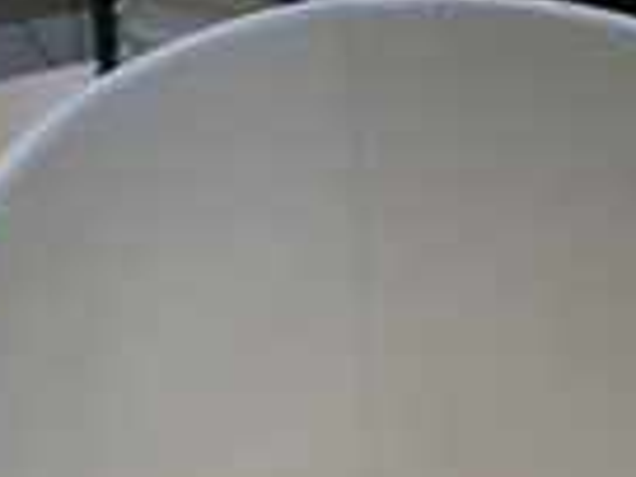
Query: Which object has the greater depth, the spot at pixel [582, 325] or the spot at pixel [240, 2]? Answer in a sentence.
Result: The more distant is the spot at pixel [240, 2].
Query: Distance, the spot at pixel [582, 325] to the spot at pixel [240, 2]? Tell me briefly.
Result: Best guess: 6.9in.
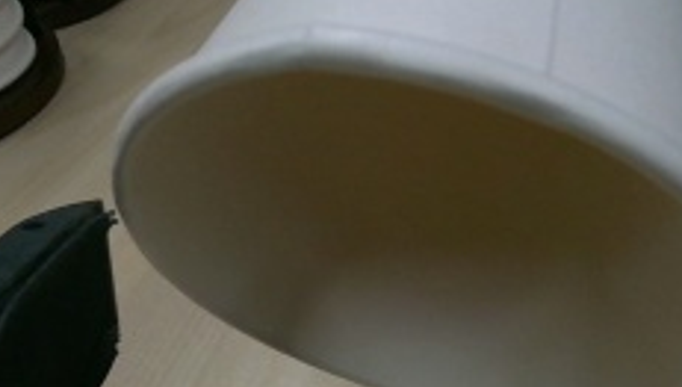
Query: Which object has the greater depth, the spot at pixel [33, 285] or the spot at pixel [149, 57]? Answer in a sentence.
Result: The more distant is the spot at pixel [149, 57].
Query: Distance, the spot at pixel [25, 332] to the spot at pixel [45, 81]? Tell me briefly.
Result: Best guess: 8.9in.
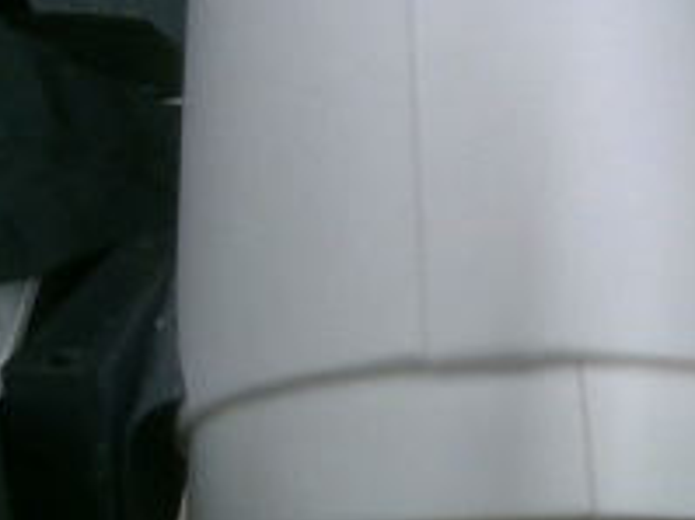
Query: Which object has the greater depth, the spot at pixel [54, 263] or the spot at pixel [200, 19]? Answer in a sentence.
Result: The more distant is the spot at pixel [54, 263].
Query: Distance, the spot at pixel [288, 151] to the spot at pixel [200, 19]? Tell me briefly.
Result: Best guess: 0.9in.
